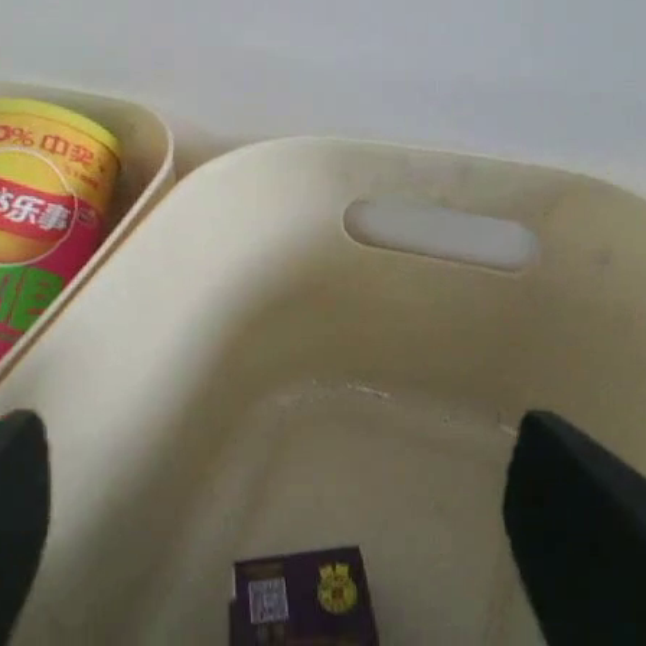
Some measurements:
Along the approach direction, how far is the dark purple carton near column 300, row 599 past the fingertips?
9.2 cm
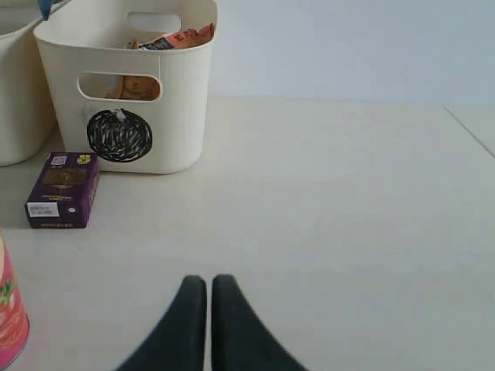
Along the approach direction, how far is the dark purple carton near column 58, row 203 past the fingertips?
25.4 cm
